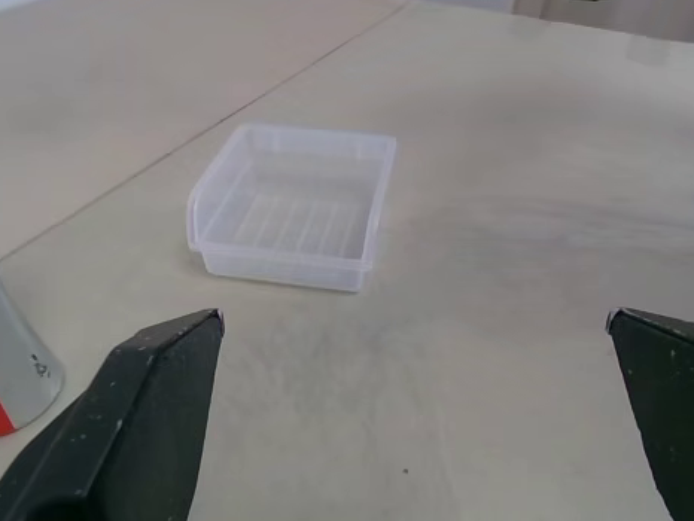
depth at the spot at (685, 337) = 7.8 cm
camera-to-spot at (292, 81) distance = 54.1 cm
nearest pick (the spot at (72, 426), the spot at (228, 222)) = the spot at (72, 426)
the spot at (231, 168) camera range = 36.2 cm
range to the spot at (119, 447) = 6.2 cm
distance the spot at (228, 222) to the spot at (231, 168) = 3.4 cm
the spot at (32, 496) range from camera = 5.7 cm
